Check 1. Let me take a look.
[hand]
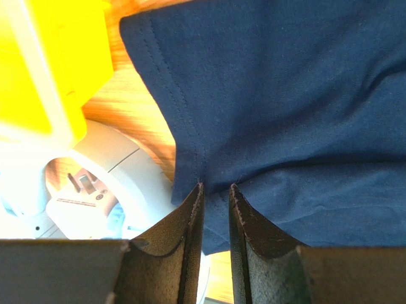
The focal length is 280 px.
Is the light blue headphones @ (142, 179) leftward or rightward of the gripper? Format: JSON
{"estimate": "left"}

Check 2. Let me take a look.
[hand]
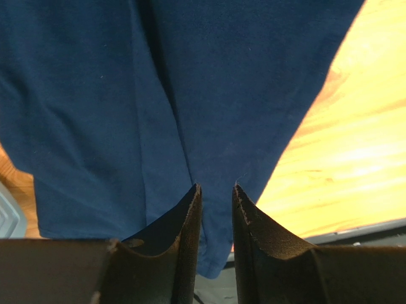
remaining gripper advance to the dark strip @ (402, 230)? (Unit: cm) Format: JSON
{"estimate_cm": 3.2}

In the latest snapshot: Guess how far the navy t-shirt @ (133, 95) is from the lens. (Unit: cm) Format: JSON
{"estimate_cm": 18.0}

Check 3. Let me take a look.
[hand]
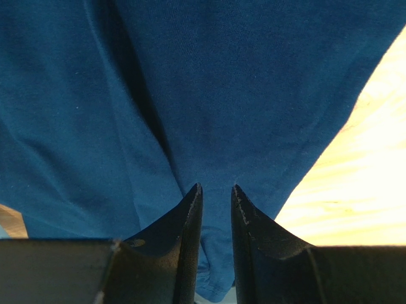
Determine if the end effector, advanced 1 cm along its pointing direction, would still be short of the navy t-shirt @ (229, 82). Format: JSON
{"estimate": true}

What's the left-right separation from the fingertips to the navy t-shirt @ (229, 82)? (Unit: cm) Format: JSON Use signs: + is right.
{"right_cm": 0.6}

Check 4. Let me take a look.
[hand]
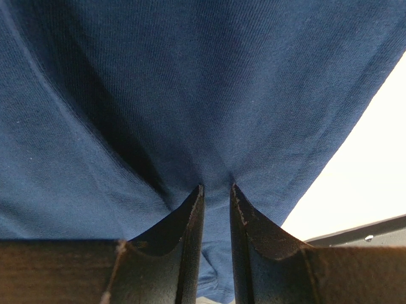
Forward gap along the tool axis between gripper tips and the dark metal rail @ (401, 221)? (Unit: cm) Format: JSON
{"estimate_cm": 1.6}

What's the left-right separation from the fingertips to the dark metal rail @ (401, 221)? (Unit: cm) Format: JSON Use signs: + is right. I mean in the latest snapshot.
{"right_cm": 14.4}

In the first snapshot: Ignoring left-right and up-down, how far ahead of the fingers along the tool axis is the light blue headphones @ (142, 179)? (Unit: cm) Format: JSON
{"estimate_cm": 2.5}

